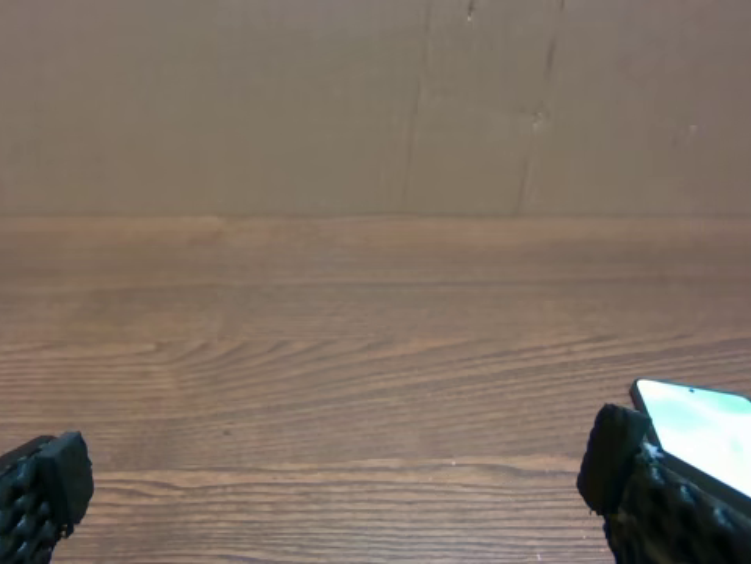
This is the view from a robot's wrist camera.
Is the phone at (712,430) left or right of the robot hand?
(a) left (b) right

b

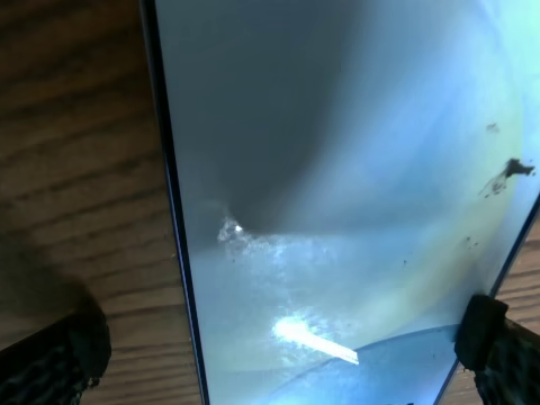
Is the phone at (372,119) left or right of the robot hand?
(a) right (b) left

a

